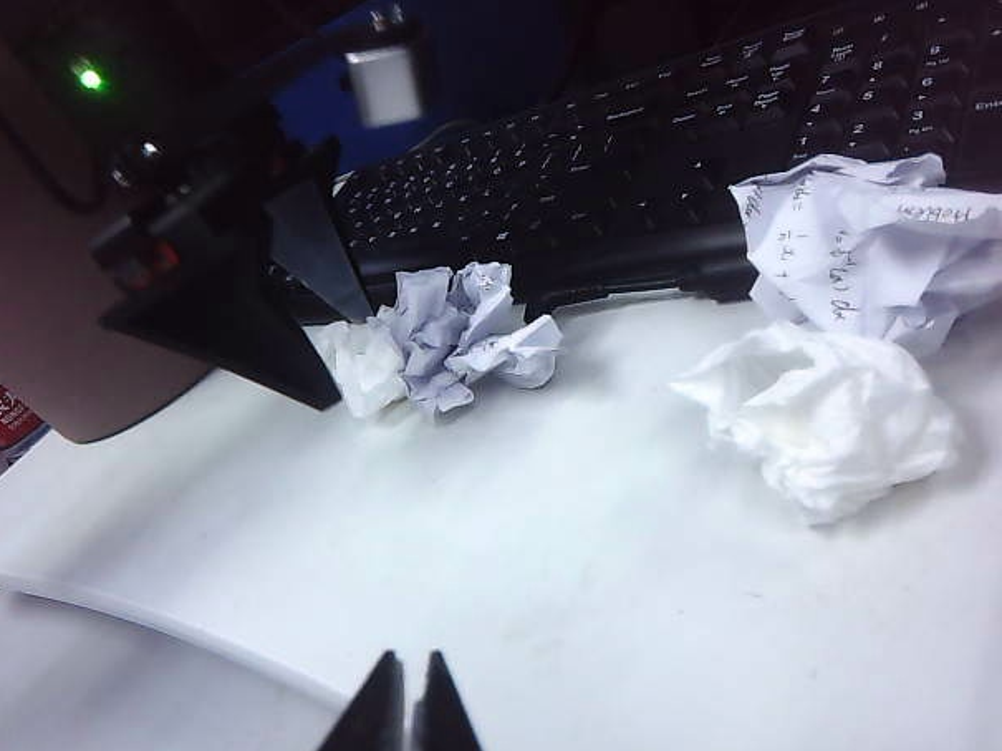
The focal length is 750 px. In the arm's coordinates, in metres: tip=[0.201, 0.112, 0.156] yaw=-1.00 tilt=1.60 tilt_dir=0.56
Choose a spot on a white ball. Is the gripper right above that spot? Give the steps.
White ball: pixel (365, 365)
Spot straight below the gripper: below the picture
Offset right in the picture ≈ -0.073 m
Offset up in the picture ≈ 0.203 m
Picture right, in the arm's axes = (cos(yaw), sin(yaw)) = (cos(-1.00), sin(-1.00)) = (0.540, -0.841)
Picture up, in the arm's axes = (-sin(yaw), cos(yaw)) = (0.841, 0.540)
Move = offset right · picture right + offset up · picture up = -0.073 · (0.540, -0.841) + 0.203 · (0.841, 0.540) = (0.131, 0.171) m
New position = tip + move = (0.201, 0.112) + (0.131, 0.171) = (0.332, 0.283) m
Distance to move = √(0.131² + 0.171²) = 0.215 m
Lined up (within 0.02 m)? 0.215 ≥ 0.02, so no
